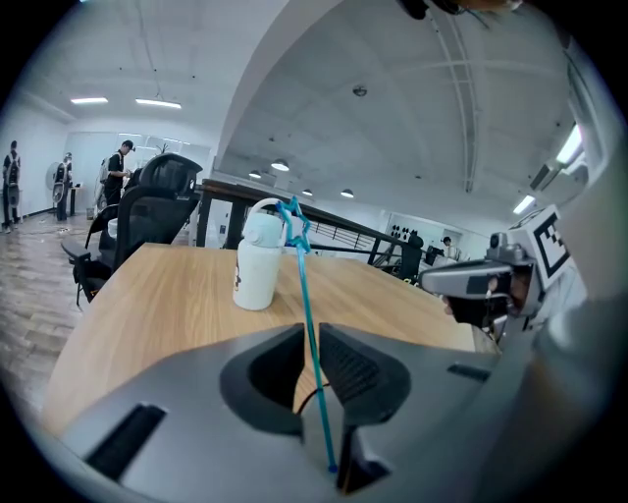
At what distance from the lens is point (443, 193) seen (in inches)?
149.19

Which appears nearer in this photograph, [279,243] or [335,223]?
[279,243]

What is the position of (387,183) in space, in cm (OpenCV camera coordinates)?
(289.2, -265.5, 504.8)

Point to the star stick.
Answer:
[308, 324]

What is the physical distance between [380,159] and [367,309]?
16.538 feet

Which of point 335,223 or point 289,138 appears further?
point 289,138

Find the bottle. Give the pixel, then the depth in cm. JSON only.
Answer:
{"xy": [259, 257], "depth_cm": 25.2}

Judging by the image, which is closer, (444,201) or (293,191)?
(444,201)

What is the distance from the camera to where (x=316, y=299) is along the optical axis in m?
0.382

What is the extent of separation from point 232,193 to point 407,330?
2.579ft

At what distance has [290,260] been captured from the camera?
0.631m

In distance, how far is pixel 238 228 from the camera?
0.660 meters

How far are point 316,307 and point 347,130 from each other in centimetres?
425.7

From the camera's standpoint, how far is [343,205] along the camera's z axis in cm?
683.1

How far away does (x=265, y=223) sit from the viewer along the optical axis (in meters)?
0.252

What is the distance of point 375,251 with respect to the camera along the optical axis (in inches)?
59.84

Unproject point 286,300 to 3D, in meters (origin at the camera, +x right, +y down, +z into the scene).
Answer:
(-0.062, 0.115, 0.341)

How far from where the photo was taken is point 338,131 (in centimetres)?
316.4

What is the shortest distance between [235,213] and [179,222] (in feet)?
1.153
